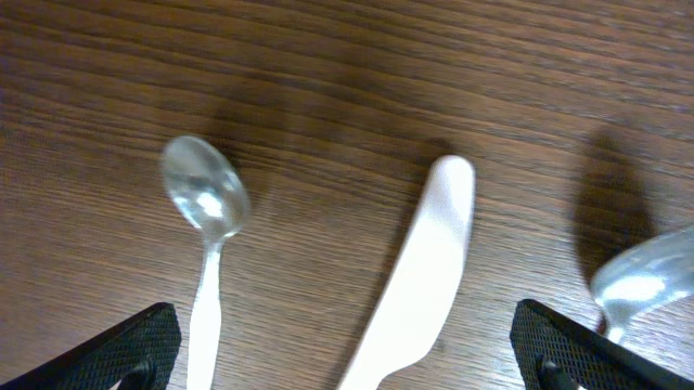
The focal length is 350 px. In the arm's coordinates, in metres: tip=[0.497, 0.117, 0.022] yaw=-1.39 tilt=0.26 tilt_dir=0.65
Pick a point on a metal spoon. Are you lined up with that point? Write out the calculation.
Metal spoon: pixel (206, 190)
Going straight down, the gripper lands at: (354, 276)
Gap right in the image ~ -0.042 m
Gap up in the image ~ 0.032 m
Image right, in the arm's axes = (cos(yaw), sin(yaw)) = (cos(-1.39), sin(-1.39)) = (0.180, -0.984)
Image up, in the arm's axes = (-sin(yaw), cos(yaw)) = (0.984, 0.180)
Move = gap right * image right + gap up * image up = -0.042 * (0.180, -0.984) + 0.032 * (0.984, 0.180) = (0.024, 0.047) m
New position = tip + move = (0.497, 0.117) + (0.024, 0.047) = (0.521, 0.164) m
Length of the move = sqrt(0.024**2 + 0.047**2) = 0.053 m
Lined up (within 0.02 m)? 0.053 >= 0.02, so no
